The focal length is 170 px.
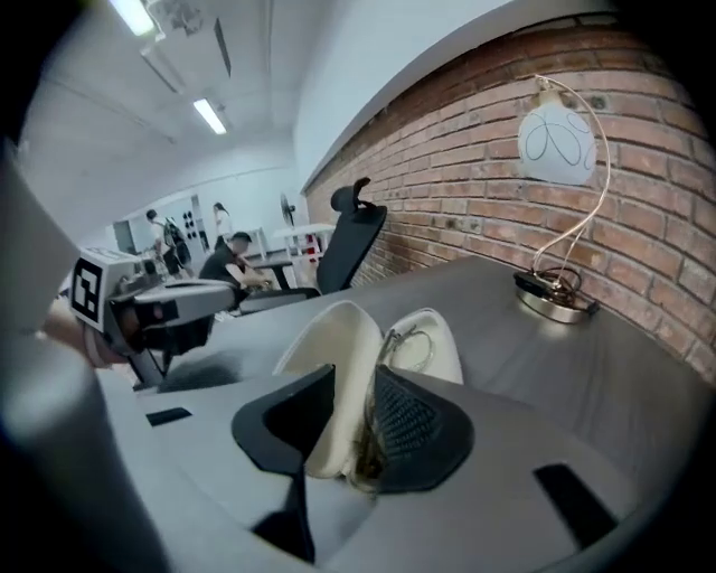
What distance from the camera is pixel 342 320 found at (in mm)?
173

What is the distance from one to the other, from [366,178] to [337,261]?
439 mm

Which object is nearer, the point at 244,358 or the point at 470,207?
the point at 244,358

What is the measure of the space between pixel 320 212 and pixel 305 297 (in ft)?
7.893

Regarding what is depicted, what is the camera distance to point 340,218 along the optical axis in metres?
1.068

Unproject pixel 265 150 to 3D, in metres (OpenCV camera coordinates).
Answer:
(-2.185, -3.137, 3.089)

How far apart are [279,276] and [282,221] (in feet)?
11.301

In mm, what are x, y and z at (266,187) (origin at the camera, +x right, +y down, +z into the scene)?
(-2178, -2280, 3431)

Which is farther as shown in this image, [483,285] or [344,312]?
[483,285]

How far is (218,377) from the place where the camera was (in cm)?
16.0

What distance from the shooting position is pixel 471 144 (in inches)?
15.23

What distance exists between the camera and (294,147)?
3.151 metres

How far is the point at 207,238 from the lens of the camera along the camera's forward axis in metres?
3.303

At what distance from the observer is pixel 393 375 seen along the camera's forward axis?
8.6cm

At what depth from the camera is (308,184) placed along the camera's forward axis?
9.043 ft

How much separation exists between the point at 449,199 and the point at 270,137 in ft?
15.342

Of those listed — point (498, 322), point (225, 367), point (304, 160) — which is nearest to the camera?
point (225, 367)

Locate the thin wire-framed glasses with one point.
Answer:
(410,335)
